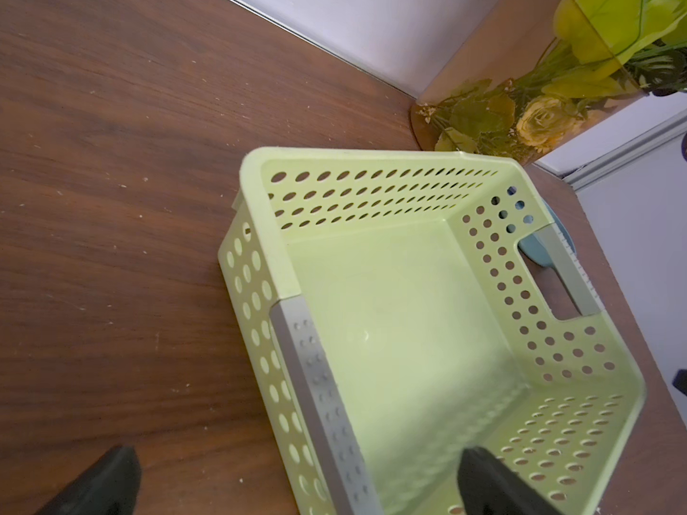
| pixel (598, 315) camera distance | 31.7 cm |
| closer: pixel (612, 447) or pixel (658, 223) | Pixel (612, 447) |
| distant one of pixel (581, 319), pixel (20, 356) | Pixel (581, 319) |
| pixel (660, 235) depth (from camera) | 71.0 cm |
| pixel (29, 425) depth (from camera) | 11.7 cm |
